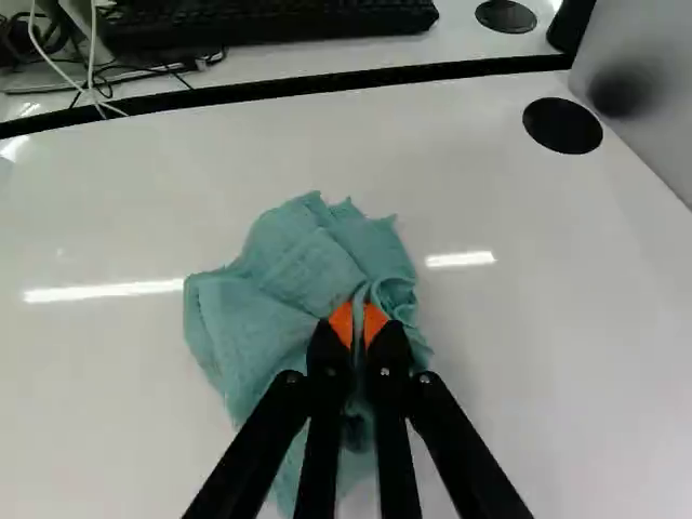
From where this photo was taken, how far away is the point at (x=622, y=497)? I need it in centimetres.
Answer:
16.4
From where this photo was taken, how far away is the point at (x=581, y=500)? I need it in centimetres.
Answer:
16.6
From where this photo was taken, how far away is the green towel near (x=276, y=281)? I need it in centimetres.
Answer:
19.3
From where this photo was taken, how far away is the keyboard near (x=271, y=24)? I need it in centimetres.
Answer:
33.3
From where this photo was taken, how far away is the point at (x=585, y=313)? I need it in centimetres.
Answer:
21.4
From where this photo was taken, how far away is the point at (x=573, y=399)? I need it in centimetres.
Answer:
19.0
